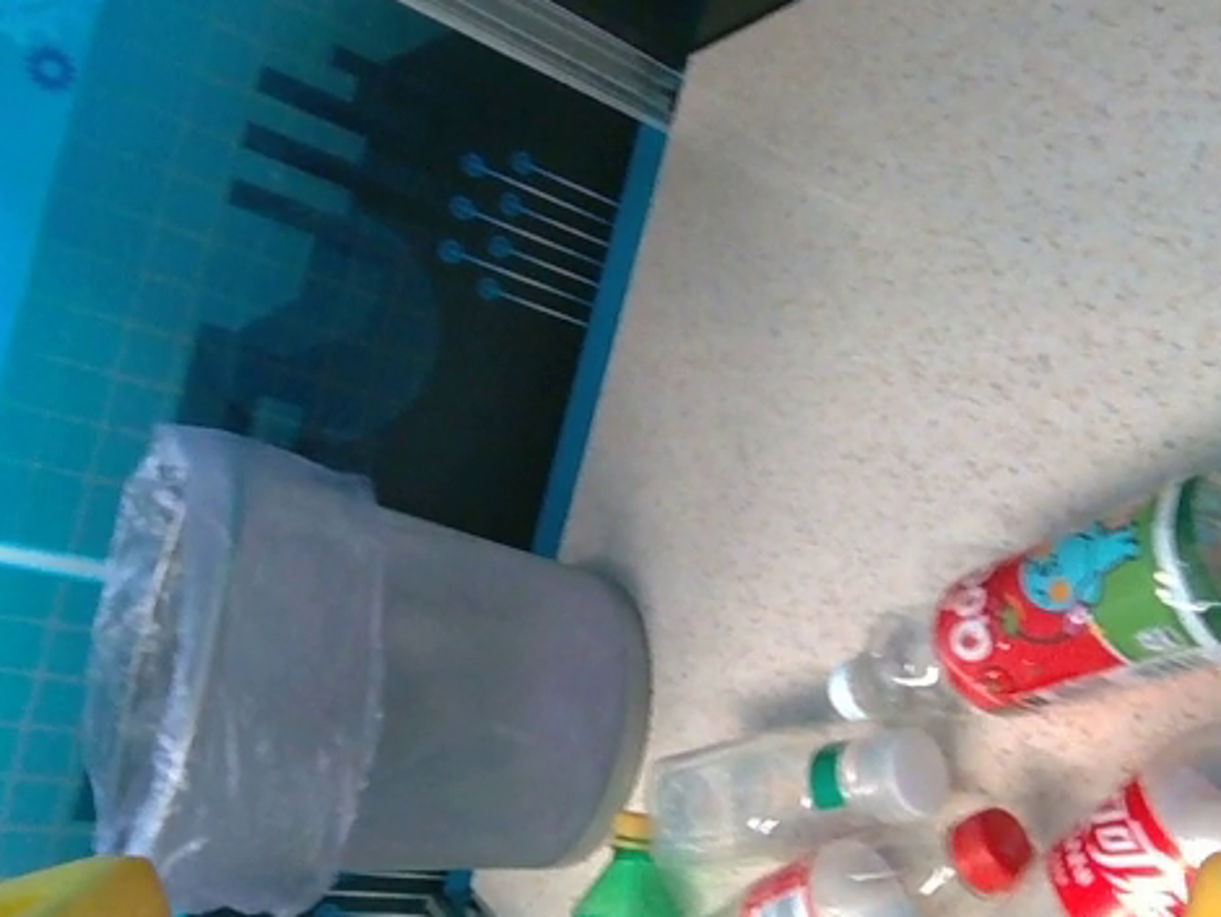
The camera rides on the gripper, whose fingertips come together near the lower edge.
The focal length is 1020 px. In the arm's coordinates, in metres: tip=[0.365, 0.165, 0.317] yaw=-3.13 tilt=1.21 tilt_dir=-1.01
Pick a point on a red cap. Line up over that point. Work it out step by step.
Red cap: pixel (993, 850)
Going straight down, the gripper lands: right of the picture
Error right in the picture ≈ -0.167 m
Error up in the picture ≈ 0.050 m
Picture right, in the arm's axes = (cos(yaw), sin(yaw)) = (cos(-3.13), sin(-3.13)) = (-1.000, -0.012)
Picture up, in the arm's axes = (-sin(yaw), cos(yaw)) = (0.012, -1.000)
Move = error right × picture right + error up × picture up = -0.167 × (-1.000, -0.012) + 0.050 × (0.012, -1.000) = (0.168, -0.048) m
New position = tip + move = (0.365, 0.165) + (0.168, -0.048) = (0.533, 0.117) m
Length of the move = √(0.168² + (-0.048)²) = 0.175 m
Lined up before the move (within 0.02 m)? 0.175 ≥ 0.02, so no
